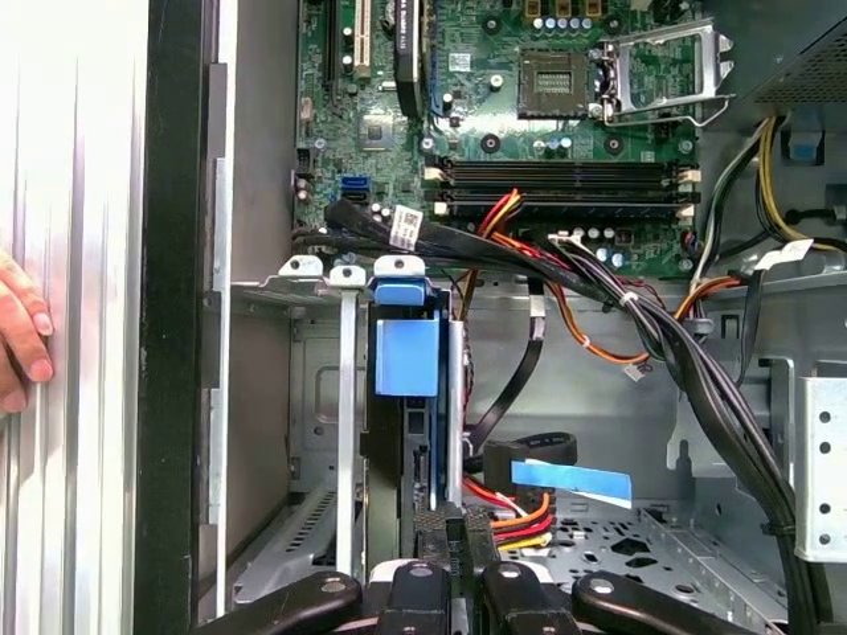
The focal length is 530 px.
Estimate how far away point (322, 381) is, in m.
0.333
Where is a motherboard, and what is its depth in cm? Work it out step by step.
Location: (442, 105)
Edge pixels: (298, 138), (696, 138)
Span in the image = 696 - 298 = 398 px
Physical span ~ 24.3 cm
Depth = focal length * physical span / span in the image = 530 * 24.3 / 398 = 32.4 cm
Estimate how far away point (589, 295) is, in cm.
26.5
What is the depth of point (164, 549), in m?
0.165
